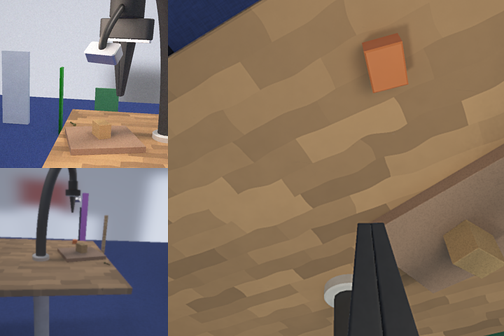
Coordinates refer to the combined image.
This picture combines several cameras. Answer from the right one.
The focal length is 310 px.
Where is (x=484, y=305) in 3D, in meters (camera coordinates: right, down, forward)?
(0.299, 0.276, 0.609)

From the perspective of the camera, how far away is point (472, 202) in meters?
0.403

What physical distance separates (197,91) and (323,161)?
160 millimetres

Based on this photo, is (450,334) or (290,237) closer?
(290,237)

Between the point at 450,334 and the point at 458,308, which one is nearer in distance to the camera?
the point at 458,308

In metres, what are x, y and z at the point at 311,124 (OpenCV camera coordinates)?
(-0.028, -0.050, 0.357)

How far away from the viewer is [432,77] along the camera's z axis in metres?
0.321

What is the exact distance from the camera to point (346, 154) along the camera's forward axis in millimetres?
382

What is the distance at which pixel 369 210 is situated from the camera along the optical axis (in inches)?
17.43

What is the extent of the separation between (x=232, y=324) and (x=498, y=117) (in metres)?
0.633

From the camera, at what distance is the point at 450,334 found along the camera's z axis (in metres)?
0.688

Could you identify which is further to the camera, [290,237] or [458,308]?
[458,308]

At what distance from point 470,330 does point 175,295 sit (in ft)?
2.024

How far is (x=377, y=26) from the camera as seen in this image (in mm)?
291

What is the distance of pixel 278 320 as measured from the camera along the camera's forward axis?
2.109 feet

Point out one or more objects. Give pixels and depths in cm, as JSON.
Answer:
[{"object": "box", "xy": [474, 249], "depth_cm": 38.8}, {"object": "block", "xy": [386, 62], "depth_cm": 28.2}]

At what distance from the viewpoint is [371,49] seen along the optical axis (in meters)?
0.277

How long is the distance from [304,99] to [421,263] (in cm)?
32.0
